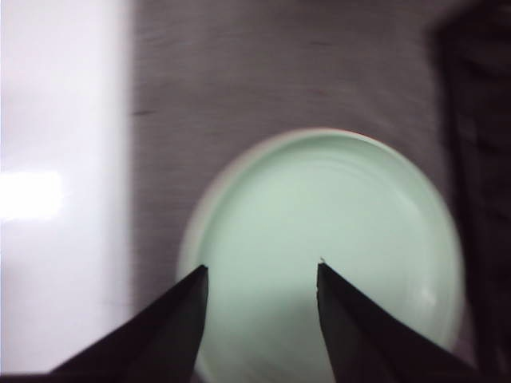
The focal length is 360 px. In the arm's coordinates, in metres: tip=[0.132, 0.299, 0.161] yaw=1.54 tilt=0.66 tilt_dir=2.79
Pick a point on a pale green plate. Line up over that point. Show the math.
Pale green plate: at (313, 195)
Where the gripper would land: (216, 279)
Offset right in the image ≈ 0.071 m
Offset up in the image ≈ 0.063 m
Image right, in the arm's axes = (cos(yaw), sin(yaw)) = (cos(1.54), sin(1.54)) = (0.031, 1.000)
Image up, in the arm's axes = (-sin(yaw), cos(yaw)) = (-1.000, 0.031)
Move = offset right · image right + offset up · image up = 0.071 · (0.031, 1.000) + 0.063 · (-1.000, 0.031) = (-0.061, 0.073) m
Goal = tip + move = (0.132, 0.299) + (-0.061, 0.073) = (0.071, 0.372) m
Length of the move = √((-0.061)² + 0.073²) = 0.095 m
Lined up already (within 0.02 m)? 0.095 ≥ 0.02, so no
